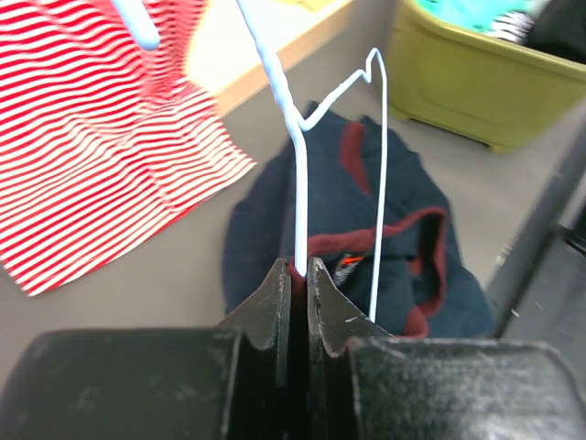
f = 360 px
### How far into the scene is the point at column 552, row 266, counting from the camera?
(A) 443 mm
(B) 167 mm
(C) 272 mm
A

### how far between the point at column 37, row 34 and the point at column 374, row 49
(A) 450 mm
(B) 719 mm
(C) 176 mm
(D) 281 mm
A

### What's the distance between the point at column 472, row 166 and the point at column 19, row 395?
(A) 951 mm
(B) 551 mm
B

